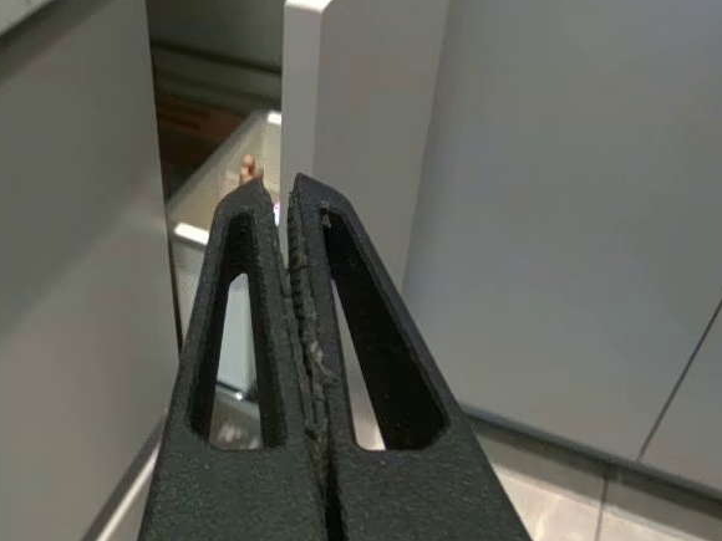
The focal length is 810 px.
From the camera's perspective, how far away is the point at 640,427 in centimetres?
99.9

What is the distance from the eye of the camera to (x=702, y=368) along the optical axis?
916 millimetres

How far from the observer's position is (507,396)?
1038 millimetres

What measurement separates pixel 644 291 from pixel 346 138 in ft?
1.64

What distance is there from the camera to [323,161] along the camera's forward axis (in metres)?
0.44

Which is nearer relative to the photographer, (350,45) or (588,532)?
(350,45)

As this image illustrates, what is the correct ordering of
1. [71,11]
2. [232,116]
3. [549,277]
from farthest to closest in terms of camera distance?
[549,277] > [232,116] > [71,11]

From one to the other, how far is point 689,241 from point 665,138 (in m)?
0.12

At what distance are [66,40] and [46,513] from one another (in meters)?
0.27

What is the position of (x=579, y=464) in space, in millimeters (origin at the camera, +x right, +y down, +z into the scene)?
(273, 253, 1148)

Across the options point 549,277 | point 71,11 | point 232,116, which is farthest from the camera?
point 549,277

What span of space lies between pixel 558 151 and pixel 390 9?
347mm

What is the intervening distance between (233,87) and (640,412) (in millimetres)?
588

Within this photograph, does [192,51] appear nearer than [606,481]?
Yes

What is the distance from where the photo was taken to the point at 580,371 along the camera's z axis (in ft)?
3.20

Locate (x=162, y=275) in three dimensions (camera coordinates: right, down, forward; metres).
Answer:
(-0.128, 0.003, 0.502)

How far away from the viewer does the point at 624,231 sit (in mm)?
832

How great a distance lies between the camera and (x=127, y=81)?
39.3 cm

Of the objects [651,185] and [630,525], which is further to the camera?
[630,525]

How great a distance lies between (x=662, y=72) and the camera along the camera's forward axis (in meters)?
0.71

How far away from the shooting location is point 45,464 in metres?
0.43

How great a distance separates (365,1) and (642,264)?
51.7cm

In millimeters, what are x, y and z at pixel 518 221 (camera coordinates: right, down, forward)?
(149, -50, 861)
